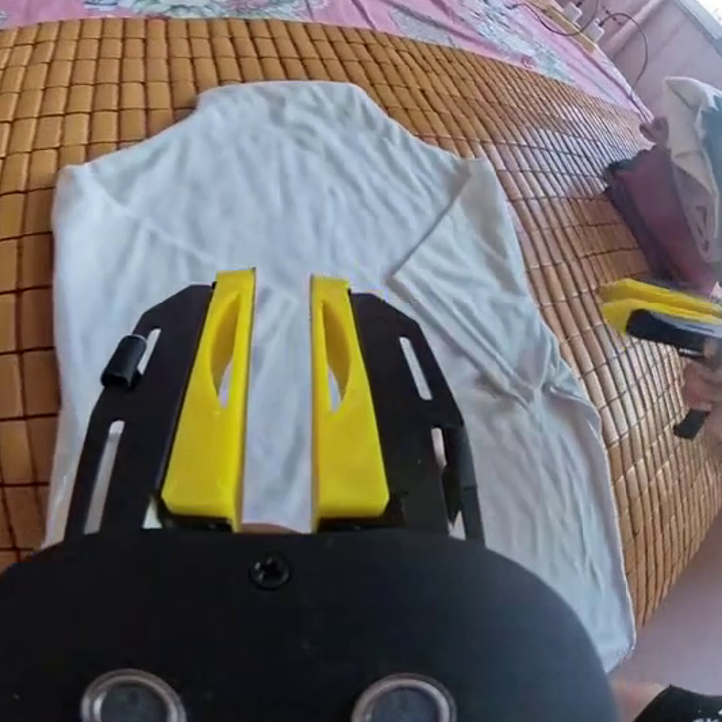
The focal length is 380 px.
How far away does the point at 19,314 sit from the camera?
0.20 m

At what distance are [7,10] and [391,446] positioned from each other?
0.66 meters

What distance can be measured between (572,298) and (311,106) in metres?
0.39

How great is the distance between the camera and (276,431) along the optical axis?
271mm

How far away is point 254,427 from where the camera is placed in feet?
0.87

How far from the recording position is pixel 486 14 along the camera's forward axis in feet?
2.09

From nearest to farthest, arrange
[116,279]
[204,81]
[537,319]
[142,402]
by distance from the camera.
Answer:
[142,402]
[116,279]
[204,81]
[537,319]

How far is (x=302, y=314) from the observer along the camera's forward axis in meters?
0.29

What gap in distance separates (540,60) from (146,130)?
89.0 cm

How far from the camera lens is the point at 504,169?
45.7 centimetres

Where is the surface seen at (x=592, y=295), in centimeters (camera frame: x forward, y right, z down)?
(47.2, 31.7, -7.1)

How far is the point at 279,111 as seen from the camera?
1.040ft

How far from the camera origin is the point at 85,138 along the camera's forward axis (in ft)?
0.78

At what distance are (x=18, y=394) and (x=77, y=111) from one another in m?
0.27

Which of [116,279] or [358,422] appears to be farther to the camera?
[116,279]

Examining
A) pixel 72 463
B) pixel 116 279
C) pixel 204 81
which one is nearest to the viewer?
pixel 72 463

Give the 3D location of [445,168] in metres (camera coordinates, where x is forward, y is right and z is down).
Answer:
(0.397, 0.105, -0.212)

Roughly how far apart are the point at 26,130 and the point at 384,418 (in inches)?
15.46

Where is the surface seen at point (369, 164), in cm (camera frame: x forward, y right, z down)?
(35.4, 1.5, -19.7)

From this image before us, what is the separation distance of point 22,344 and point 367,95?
44.6 cm

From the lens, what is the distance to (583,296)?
1.513 ft

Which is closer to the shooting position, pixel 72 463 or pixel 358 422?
pixel 358 422
